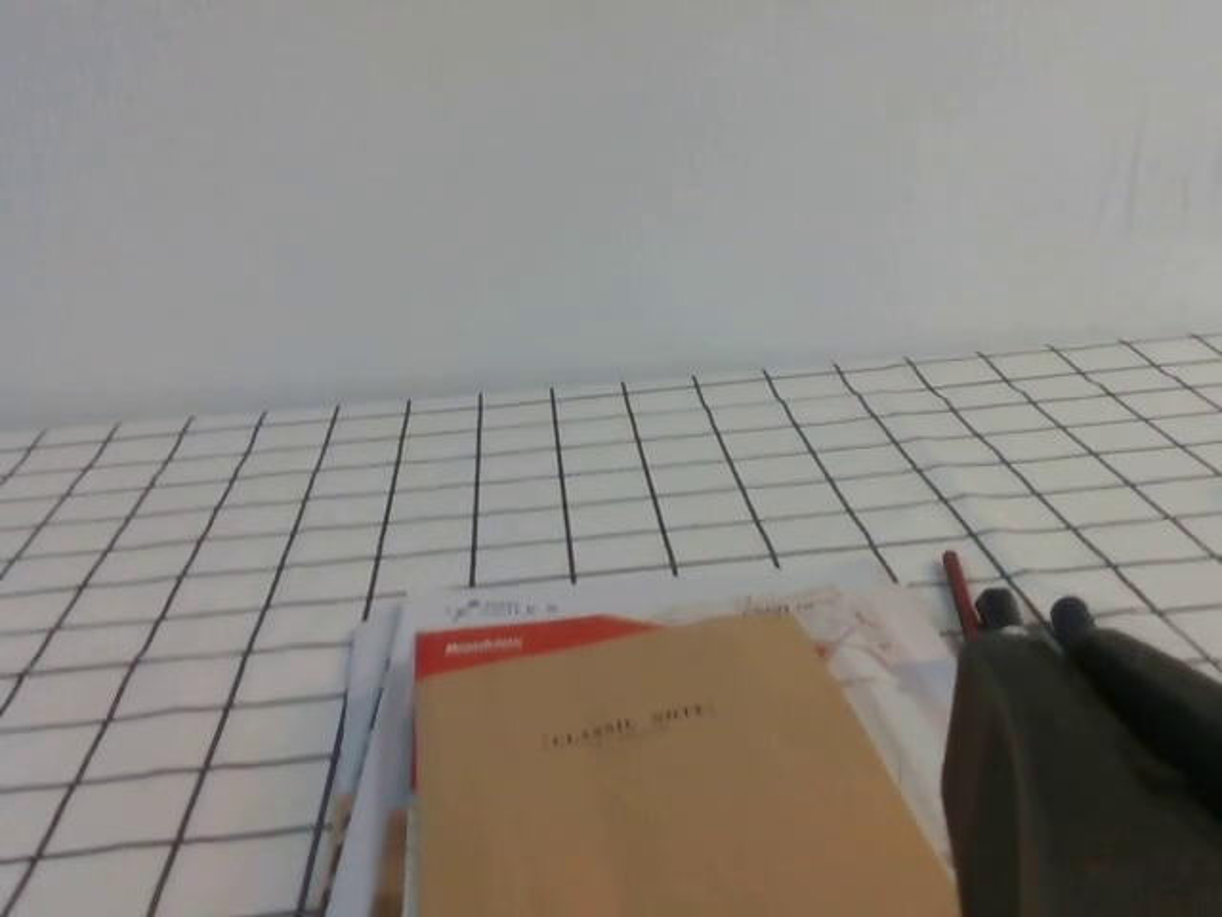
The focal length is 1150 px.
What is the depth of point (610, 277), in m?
0.751
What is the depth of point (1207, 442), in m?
0.630
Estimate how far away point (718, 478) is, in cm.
63.5
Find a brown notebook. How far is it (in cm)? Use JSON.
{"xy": [684, 772], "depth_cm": 35.4}
